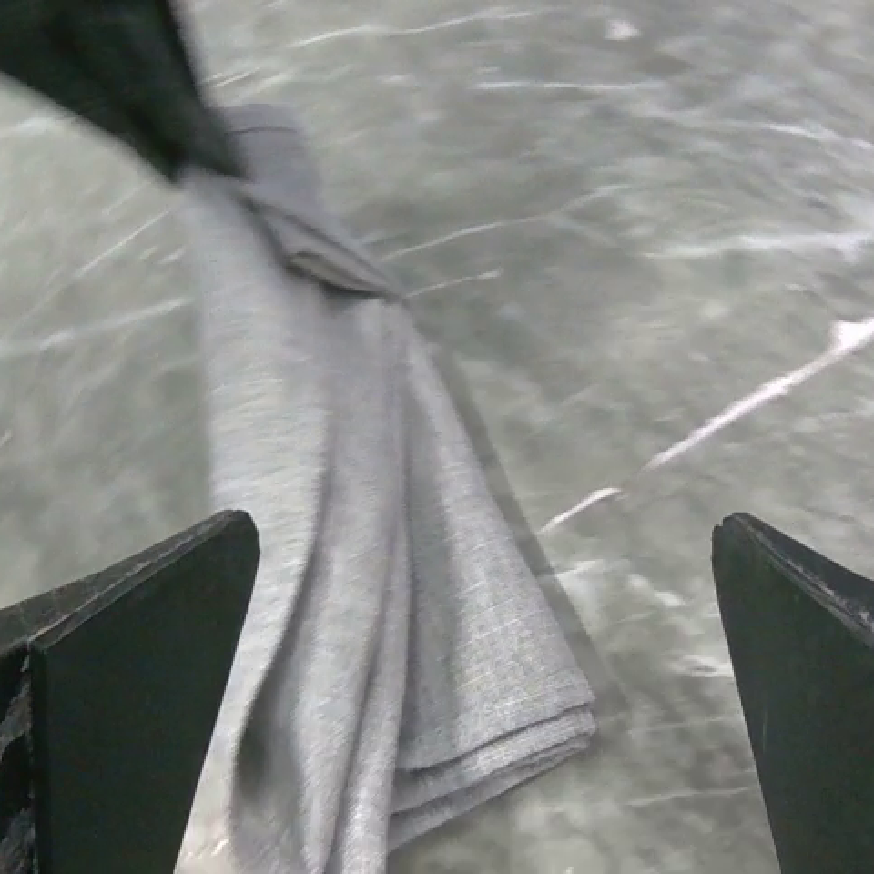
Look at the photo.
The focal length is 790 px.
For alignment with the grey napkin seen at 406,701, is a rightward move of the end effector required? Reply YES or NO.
NO.
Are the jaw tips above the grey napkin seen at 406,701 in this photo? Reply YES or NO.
YES.
